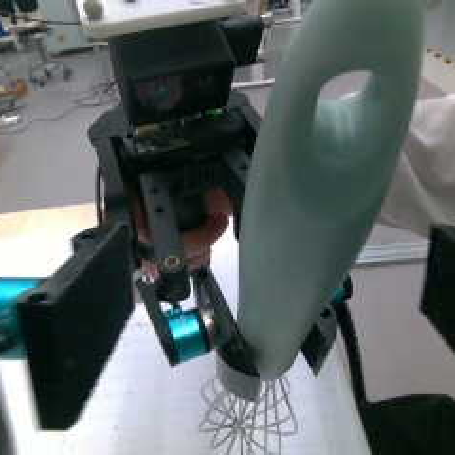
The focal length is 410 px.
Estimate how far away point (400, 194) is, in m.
0.302
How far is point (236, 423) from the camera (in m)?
0.336
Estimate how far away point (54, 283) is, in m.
0.079
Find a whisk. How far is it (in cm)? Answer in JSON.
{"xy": [249, 425], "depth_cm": 33.4}
